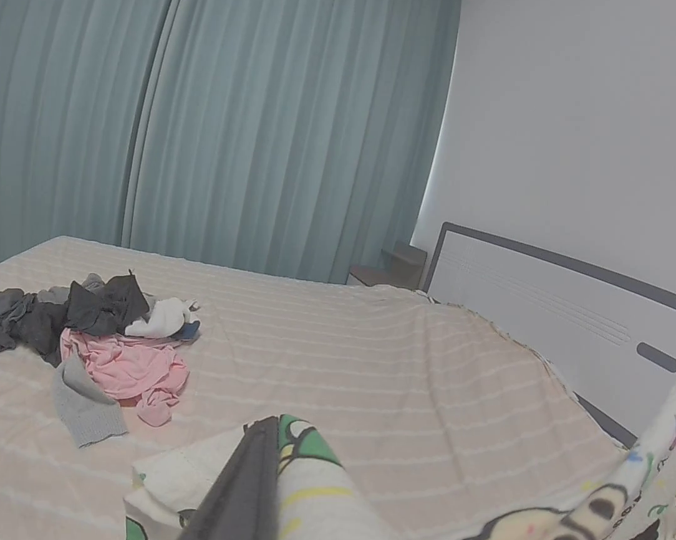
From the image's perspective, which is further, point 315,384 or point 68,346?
point 315,384

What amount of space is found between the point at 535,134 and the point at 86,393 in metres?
1.822

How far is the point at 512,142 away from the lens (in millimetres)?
1459

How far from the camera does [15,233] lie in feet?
4.151

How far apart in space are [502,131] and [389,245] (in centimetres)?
98.0

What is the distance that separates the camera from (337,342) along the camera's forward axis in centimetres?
102.9

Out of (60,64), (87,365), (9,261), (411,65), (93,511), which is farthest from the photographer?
(411,65)

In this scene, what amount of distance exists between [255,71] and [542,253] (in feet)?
5.340

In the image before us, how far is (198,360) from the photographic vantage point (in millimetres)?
706

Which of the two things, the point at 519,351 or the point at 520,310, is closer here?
the point at 519,351

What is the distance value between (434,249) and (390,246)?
0.325m

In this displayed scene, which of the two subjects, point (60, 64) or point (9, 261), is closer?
point (9, 261)

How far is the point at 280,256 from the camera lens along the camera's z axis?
1.860 meters

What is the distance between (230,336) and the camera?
86.5cm

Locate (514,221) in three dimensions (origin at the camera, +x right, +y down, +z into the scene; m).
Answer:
(0.823, -0.215, 1.420)

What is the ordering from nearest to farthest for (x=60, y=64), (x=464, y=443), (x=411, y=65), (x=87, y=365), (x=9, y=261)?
(x=87, y=365) → (x=464, y=443) → (x=9, y=261) → (x=60, y=64) → (x=411, y=65)

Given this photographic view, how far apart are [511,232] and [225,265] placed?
4.861 feet

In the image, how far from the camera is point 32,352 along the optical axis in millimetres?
482

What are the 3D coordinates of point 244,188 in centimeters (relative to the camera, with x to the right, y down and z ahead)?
(-50.4, -44.6, 166.9)

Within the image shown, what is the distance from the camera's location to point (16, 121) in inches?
43.06

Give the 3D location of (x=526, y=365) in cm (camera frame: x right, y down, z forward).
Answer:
(61.2, 30.5, 96.7)

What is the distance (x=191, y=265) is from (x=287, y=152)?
0.805m

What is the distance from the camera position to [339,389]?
2.516ft
